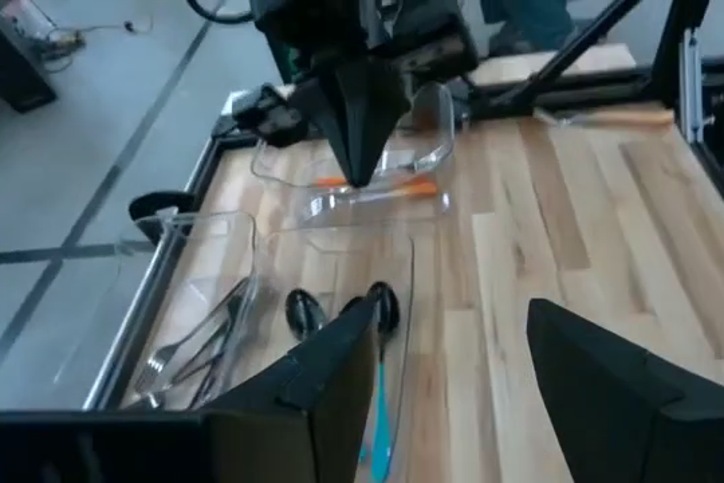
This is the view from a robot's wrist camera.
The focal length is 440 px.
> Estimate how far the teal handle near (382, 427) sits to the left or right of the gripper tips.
Estimate: 45 mm to the left.
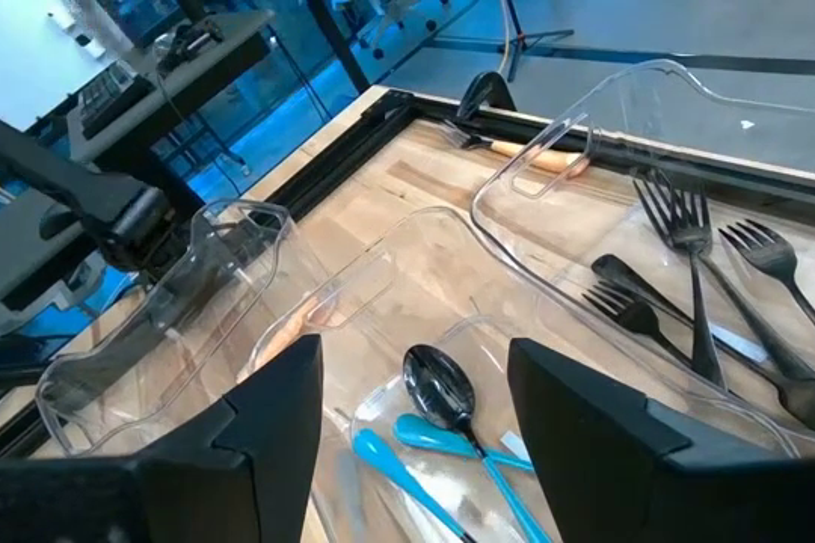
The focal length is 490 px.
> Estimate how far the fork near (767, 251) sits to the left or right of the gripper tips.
Estimate: 235 mm to the right.
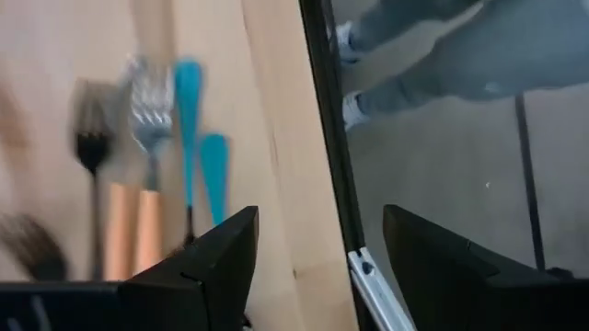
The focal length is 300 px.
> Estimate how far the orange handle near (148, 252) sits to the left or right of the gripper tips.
Estimate: 118 mm to the left.
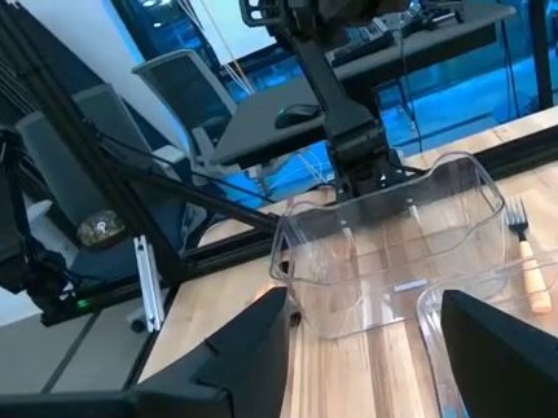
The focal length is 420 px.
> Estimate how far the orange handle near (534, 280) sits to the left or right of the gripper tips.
Estimate: 201 mm to the right.
